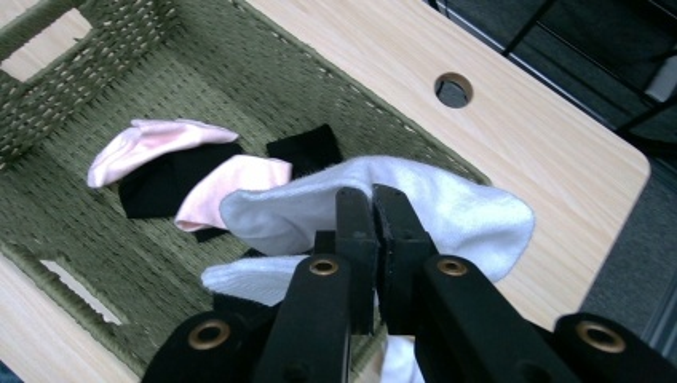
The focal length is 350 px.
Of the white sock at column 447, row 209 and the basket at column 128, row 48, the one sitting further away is the basket.
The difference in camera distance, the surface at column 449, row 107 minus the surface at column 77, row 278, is 5.7 in.
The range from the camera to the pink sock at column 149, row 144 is 13.2 in.
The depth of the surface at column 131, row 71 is 15.3 in.
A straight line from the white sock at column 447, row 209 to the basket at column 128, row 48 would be 15.3 in long.
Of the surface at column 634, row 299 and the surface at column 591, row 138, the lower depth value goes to the surface at column 591, row 138.
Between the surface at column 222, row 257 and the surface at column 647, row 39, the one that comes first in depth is the surface at column 222, row 257.
